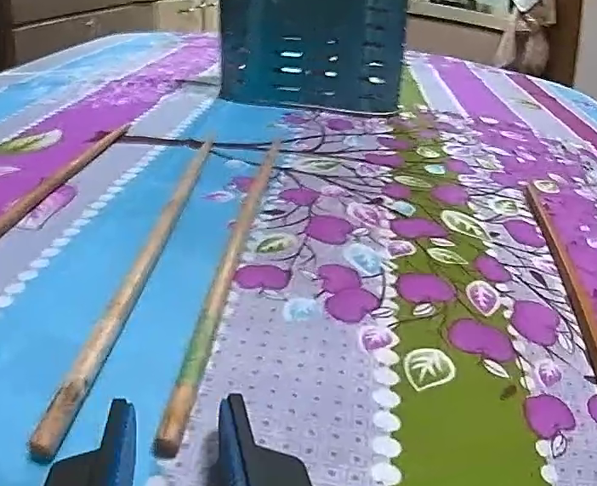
distance camera to pixel column 177, row 379:
0.139 m
depth of pixel column 64, row 436:
0.117 m
camera range to pixel column 404, row 283:
0.197 m
estimated 3D distance, pixel column 177, row 379 to pixel column 404, row 283:
0.097 m
pixel column 484, row 301 z distance from camera:
0.192 m
distant one of pixel column 434, row 460, pixel column 479, row 179:
Pixel column 479, row 179
measured depth of pixel column 410, row 174:
0.297 m
